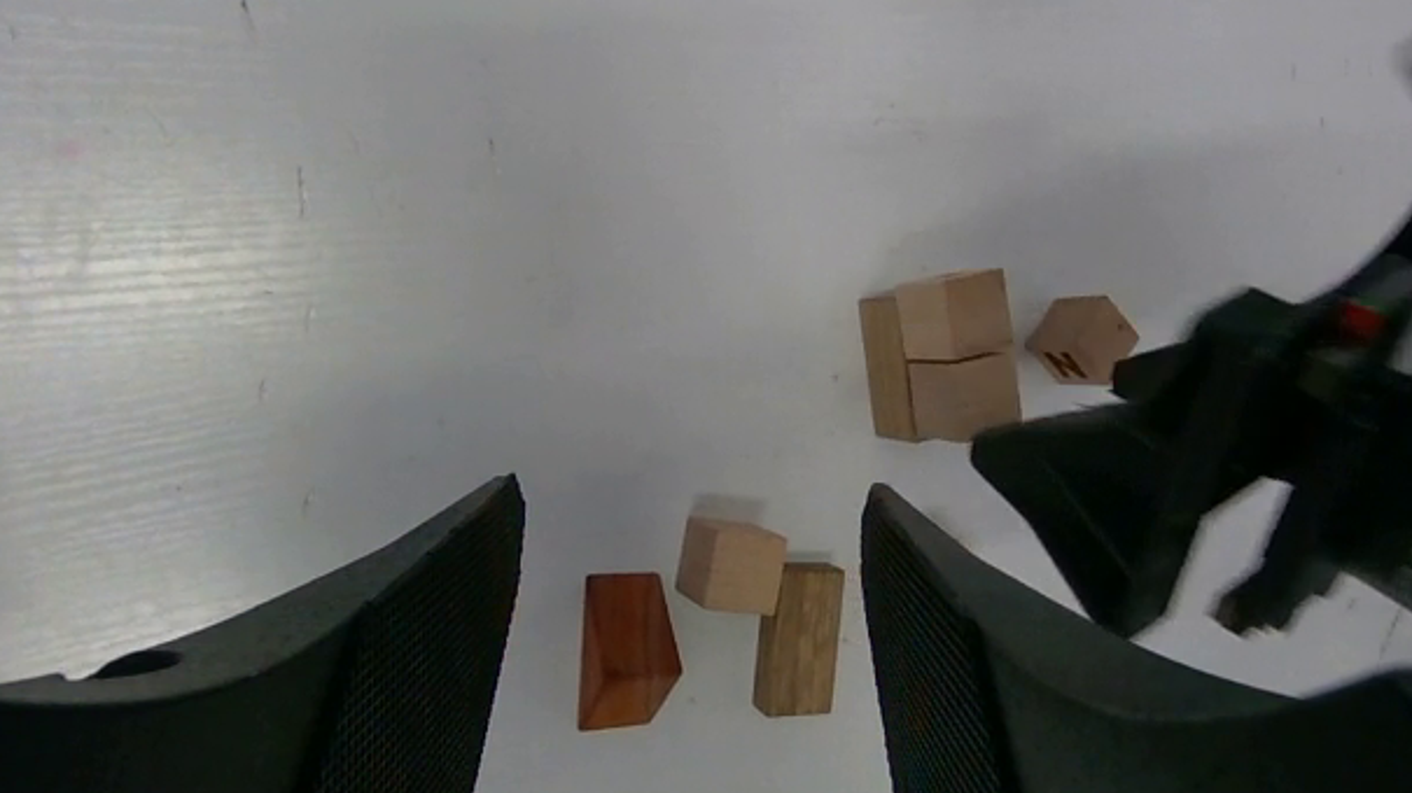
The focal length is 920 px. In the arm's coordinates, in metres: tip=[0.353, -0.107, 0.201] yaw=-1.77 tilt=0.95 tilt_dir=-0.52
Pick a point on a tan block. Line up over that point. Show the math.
Tan block: pixel (962, 397)
Spot straight below the gripper: (490, 436)
Offset right in the image ≈ 0.161 m
Offset up in the image ≈ 0.016 m
Image right, in the arm's axes = (cos(yaw), sin(yaw)) = (cos(-1.77), sin(-1.77)) = (-0.198, -0.980)
Image up, in the arm's axes = (-sin(yaw), cos(yaw)) = (0.980, -0.198)
Move = offset right × image right + offset up × image up = 0.161 × (-0.198, -0.980) + 0.016 × (0.980, -0.198) = (-0.016, -0.161) m
Target = tip + move = (0.353, -0.107) + (-0.016, -0.161) = (0.337, -0.268) m
Length of the move = √((-0.016)² + (-0.161)²) = 0.162 m
Lined up before the move (within 0.02 m)? 0.162 ≥ 0.02, so no
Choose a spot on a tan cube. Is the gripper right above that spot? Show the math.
Tan cube: pixel (729, 560)
Spot straight below the gripper: (490, 436)
Offset right in the image ≈ 0.081 m
Offset up in the image ≈ -0.045 m
Image right, in the arm's axes = (cos(yaw), sin(yaw)) = (cos(-1.77), sin(-1.77)) = (-0.198, -0.980)
Image up, in the arm's axes = (-sin(yaw), cos(yaw)) = (0.980, -0.198)
Move = offset right × image right + offset up × image up = 0.081 × (-0.198, -0.980) + (-0.045) × (0.980, -0.198) = (-0.060, -0.070) m
Target = tip + move = (0.353, -0.107) + (-0.060, -0.070) = (0.293, -0.177) m
Length of the move = √((-0.060)² + (-0.070)²) = 0.092 m
Lined up (within 0.02 m)? 0.092 ≥ 0.02, so no
